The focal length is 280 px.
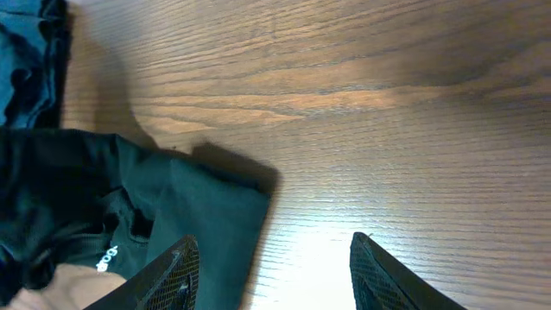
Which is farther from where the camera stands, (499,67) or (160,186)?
(160,186)

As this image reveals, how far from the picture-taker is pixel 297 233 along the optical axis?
257 millimetres

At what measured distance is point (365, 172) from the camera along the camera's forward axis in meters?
0.235

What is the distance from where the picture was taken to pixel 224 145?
29.5 cm

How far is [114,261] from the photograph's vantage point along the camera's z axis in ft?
1.032

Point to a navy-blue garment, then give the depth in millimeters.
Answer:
(24, 59), 386 millimeters

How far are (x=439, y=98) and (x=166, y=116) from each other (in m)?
0.282

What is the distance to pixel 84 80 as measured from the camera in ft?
1.328

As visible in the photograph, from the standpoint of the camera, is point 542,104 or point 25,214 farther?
point 25,214

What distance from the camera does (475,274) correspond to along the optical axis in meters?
0.200

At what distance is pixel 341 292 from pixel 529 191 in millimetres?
156

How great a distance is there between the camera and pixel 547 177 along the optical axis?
0.186 metres

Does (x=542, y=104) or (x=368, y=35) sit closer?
(x=542, y=104)

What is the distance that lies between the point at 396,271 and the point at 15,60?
1.699 ft

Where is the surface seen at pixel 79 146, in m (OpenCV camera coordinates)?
(-0.214, -0.009, 0.301)

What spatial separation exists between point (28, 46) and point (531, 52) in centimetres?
57.9

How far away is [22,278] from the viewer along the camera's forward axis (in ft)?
0.883

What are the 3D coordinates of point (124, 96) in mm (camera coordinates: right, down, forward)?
(-199, -78, 365)
